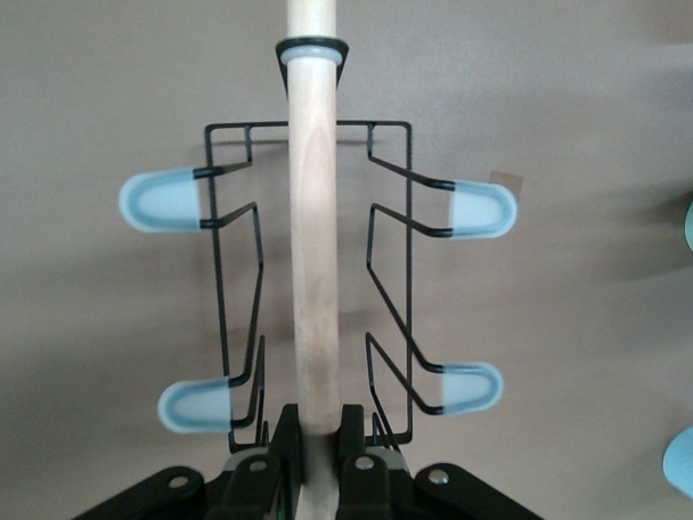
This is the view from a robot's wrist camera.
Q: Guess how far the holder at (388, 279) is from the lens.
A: Looks like 37.1 centimetres.
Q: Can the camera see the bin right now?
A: No.
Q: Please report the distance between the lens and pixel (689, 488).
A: It's 43.2 centimetres away.
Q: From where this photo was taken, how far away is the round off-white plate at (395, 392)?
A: I can't tell, because I don't see any round off-white plate.
